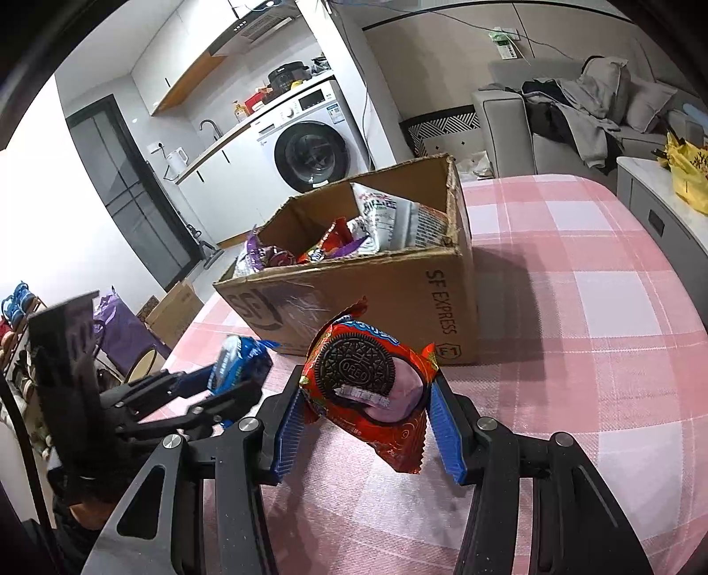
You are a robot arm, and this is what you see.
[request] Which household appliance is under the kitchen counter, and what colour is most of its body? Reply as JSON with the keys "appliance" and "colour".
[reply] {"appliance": "washing machine", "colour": "white"}
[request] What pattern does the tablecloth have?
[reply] It has a pink and white checked pattern.
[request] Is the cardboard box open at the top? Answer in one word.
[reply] Yes
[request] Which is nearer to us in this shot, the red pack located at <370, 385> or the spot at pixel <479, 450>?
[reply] the spot at pixel <479, 450>
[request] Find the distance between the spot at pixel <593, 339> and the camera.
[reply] roughly 6.8in
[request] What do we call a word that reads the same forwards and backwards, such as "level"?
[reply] A word that reads the same in both directions is called a palindrome.
